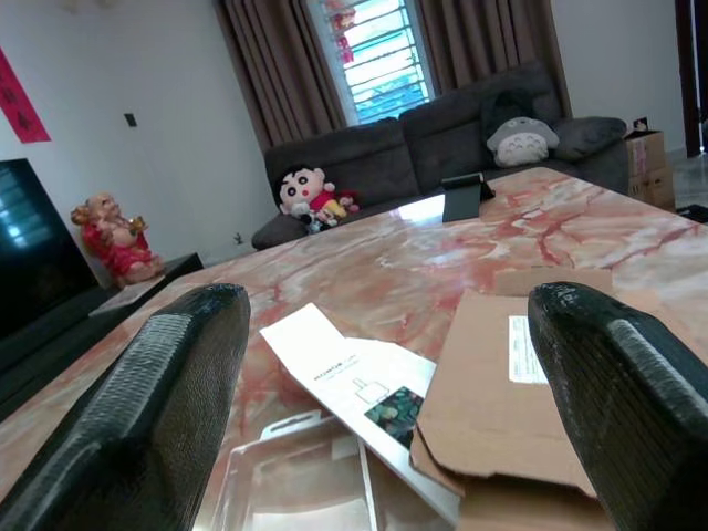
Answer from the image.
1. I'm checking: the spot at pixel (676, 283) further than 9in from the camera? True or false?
True.
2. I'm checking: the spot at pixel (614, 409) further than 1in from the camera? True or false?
True.
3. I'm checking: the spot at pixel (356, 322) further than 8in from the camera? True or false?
True.
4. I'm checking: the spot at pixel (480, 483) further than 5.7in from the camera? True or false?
True.
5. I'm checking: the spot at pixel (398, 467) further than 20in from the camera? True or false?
False.
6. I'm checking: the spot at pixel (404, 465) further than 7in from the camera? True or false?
True.
